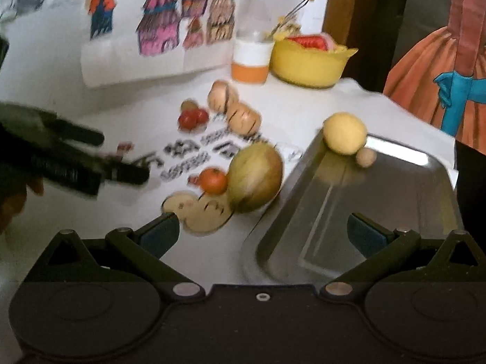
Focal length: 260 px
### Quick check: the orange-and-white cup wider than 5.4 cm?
Yes.

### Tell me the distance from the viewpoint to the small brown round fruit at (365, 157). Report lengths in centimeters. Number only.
31.5

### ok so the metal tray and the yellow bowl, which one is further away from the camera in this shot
yellow bowl

